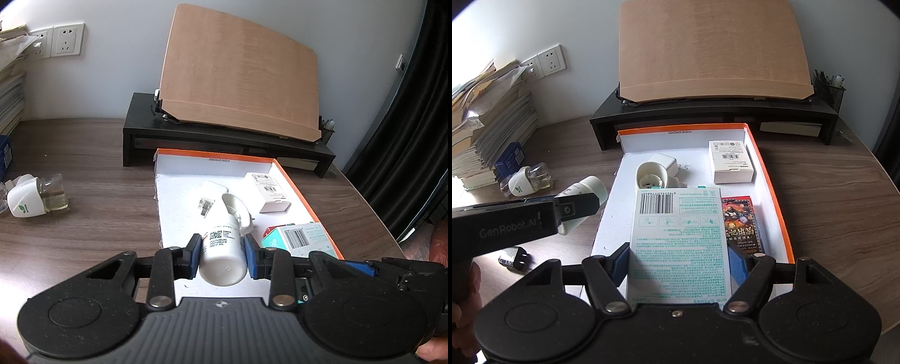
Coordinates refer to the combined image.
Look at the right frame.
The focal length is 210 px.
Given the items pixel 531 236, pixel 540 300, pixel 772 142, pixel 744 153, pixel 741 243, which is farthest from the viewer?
pixel 772 142

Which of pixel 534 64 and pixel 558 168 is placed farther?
pixel 534 64

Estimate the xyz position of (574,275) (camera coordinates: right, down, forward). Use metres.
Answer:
(-0.047, 0.036, 0.081)

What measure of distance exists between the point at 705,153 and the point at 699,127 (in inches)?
1.83

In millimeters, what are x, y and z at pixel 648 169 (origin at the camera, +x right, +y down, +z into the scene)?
(-36, -35, 262)

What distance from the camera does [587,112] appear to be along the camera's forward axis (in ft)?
1.84

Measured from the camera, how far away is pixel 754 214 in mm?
240

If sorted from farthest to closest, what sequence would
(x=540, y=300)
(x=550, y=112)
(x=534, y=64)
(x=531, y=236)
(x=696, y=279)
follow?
(x=550, y=112), (x=534, y=64), (x=696, y=279), (x=531, y=236), (x=540, y=300)

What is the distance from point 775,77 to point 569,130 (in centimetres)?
53.2

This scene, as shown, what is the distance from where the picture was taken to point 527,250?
0.26 metres

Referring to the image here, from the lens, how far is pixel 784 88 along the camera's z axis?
12.42 inches

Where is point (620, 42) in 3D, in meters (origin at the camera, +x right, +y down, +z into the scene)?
(-0.120, -0.320, 0.336)

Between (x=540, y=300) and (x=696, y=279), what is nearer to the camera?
(x=540, y=300)

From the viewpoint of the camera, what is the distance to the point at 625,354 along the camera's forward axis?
0.04 metres

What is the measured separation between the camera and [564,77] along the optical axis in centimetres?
47.5

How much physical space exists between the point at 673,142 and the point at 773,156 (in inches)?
7.19

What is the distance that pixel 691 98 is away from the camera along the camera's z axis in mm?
348

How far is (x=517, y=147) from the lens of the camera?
16.30 inches

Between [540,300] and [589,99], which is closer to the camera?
[540,300]

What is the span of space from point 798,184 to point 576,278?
0.32 metres

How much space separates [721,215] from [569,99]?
2.021 ft

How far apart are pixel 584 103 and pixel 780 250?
621 mm

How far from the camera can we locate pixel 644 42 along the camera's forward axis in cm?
33.3
